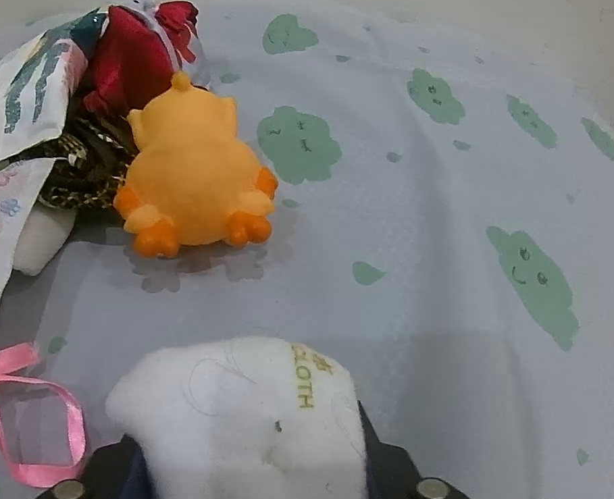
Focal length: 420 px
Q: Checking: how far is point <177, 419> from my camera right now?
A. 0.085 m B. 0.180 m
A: A
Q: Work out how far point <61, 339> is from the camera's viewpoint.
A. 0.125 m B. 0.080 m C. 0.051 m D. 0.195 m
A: A
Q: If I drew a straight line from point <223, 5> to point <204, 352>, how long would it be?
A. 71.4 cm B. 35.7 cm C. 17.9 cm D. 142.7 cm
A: B
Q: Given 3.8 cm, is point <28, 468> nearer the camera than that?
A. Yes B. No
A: B
